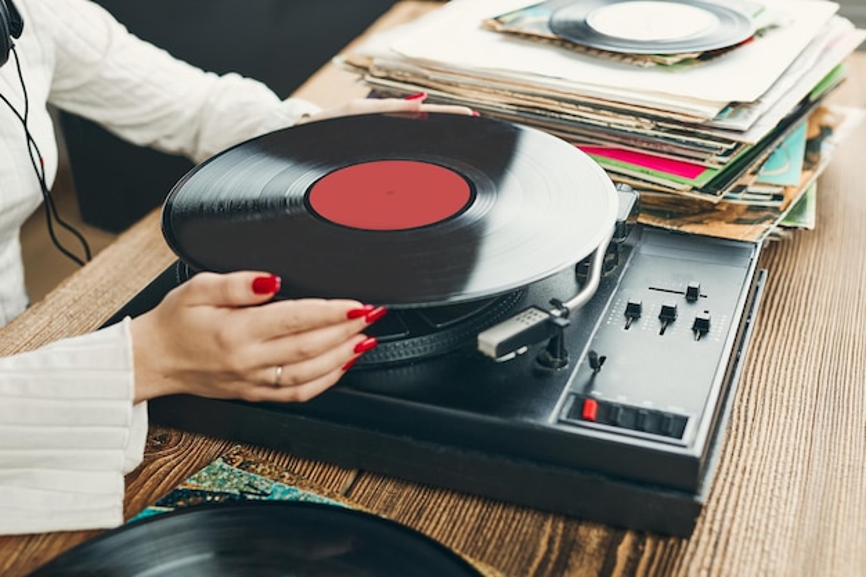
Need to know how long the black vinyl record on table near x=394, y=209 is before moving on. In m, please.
0.301 m
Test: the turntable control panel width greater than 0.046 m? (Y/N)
Y
